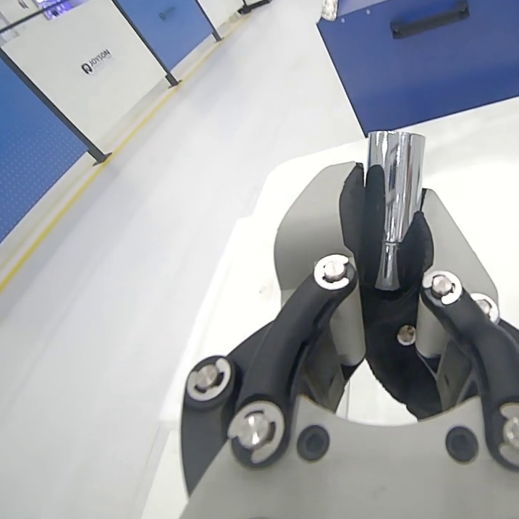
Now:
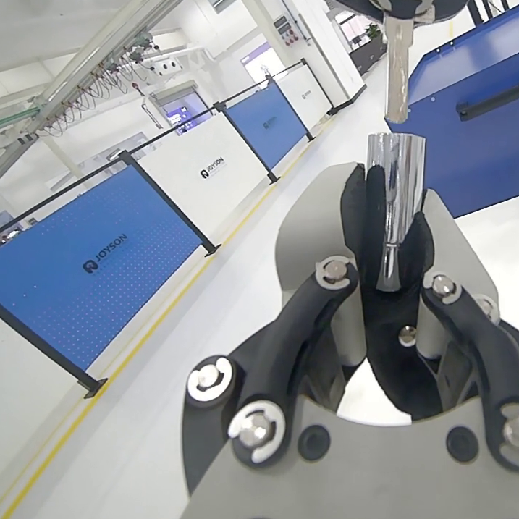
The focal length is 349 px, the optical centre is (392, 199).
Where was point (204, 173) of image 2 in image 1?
[86, 67]
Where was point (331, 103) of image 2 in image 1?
[244, 0]
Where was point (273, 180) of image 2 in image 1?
[173, 83]
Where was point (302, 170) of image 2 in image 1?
[208, 75]
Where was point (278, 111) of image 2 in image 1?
[177, 1]
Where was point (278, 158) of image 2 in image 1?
[178, 58]
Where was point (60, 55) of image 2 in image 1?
out of view
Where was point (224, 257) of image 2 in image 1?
[115, 167]
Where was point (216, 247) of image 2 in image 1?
[105, 155]
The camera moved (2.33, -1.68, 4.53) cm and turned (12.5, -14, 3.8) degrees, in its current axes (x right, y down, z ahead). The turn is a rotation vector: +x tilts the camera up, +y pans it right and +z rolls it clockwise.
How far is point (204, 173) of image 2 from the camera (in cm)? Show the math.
In image 1: (86, 67)
Lens distortion: too large to triangulate
Depth ~ 364.9 cm
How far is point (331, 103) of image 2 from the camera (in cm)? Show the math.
In image 1: (244, 0)
Lens distortion: too large to triangulate
Depth ~ 681.8 cm
